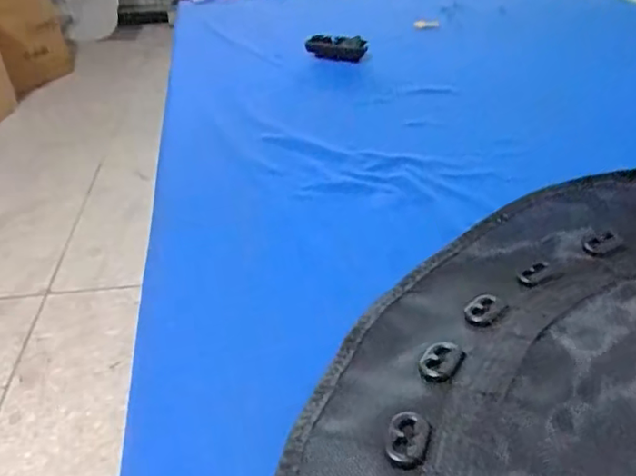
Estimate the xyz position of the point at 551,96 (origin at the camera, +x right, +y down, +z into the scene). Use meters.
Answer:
(0.523, -0.316, 1.312)

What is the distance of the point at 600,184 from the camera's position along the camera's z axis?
2.066 feet

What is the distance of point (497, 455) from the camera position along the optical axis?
374 mm

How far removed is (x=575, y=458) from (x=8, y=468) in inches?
48.15

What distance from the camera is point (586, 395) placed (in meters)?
0.419

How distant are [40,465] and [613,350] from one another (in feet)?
3.865

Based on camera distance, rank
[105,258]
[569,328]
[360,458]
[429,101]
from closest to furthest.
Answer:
[360,458] < [569,328] < [429,101] < [105,258]

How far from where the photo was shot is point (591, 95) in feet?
4.254

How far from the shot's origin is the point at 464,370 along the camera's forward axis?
43.9 centimetres

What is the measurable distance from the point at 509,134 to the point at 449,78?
0.177m

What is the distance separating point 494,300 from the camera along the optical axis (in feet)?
1.673

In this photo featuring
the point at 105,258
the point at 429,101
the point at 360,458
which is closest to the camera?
the point at 360,458

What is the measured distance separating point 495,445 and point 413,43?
103.3cm

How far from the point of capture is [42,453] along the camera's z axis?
125.0cm

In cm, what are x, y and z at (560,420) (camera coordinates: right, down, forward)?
(16.5, 12.4, 39.9)

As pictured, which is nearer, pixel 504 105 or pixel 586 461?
pixel 586 461

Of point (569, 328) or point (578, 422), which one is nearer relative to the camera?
point (578, 422)

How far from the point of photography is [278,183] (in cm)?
71.6

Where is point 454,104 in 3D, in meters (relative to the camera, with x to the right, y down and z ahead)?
(0.292, -0.284, 1.251)

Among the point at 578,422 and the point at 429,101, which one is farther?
the point at 429,101

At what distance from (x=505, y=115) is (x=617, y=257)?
0.782m

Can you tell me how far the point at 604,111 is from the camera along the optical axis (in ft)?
4.193

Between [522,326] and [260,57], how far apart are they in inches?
32.26
